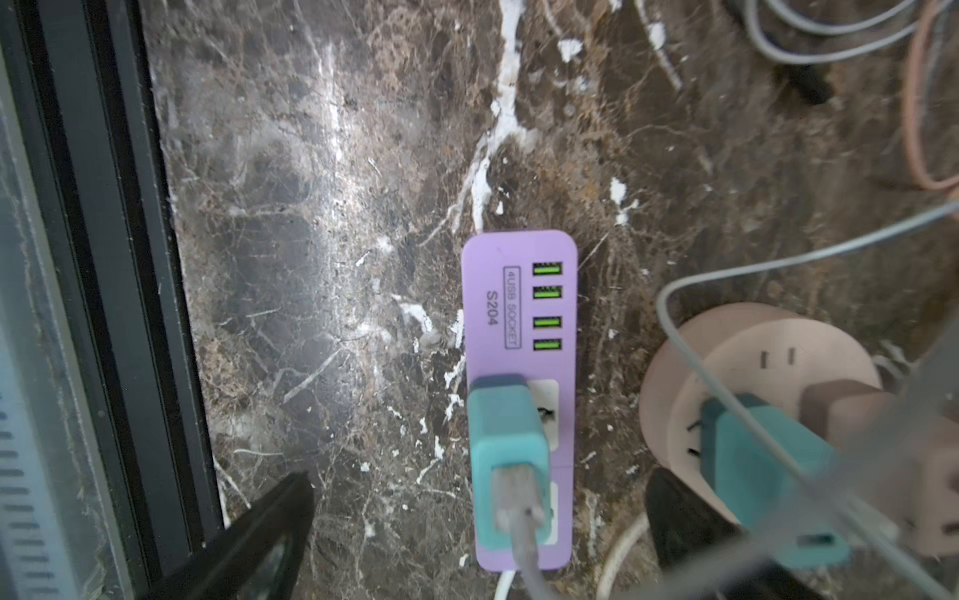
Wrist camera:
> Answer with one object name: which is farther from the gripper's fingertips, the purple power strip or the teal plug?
purple power strip
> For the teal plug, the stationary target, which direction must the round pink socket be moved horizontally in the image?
left
